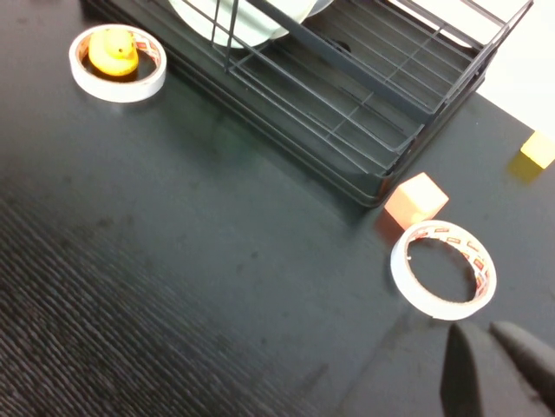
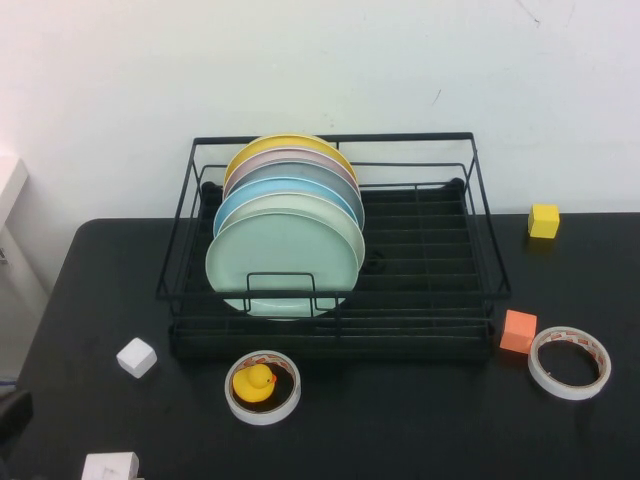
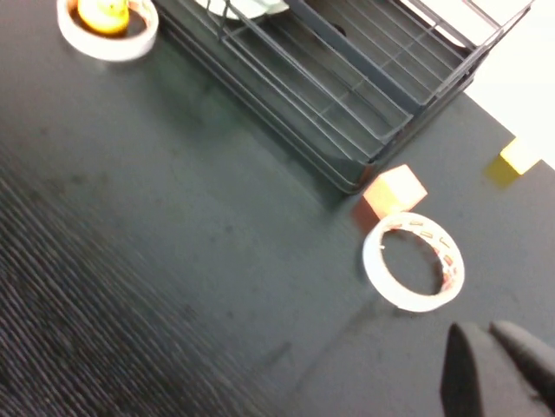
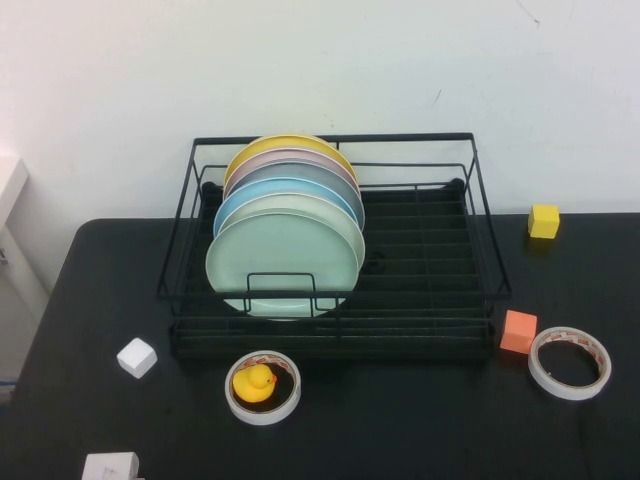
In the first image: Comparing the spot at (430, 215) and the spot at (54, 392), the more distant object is the spot at (430, 215).
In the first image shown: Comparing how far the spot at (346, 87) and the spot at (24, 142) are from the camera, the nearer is the spot at (24, 142).
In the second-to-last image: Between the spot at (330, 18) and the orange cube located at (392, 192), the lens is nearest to the orange cube located at (392, 192).
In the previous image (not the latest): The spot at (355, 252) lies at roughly 49 cm from the camera.
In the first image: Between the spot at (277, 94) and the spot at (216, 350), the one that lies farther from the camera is the spot at (277, 94).
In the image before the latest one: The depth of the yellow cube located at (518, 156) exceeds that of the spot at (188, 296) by 21 cm.
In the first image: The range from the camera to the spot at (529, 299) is 51 cm.
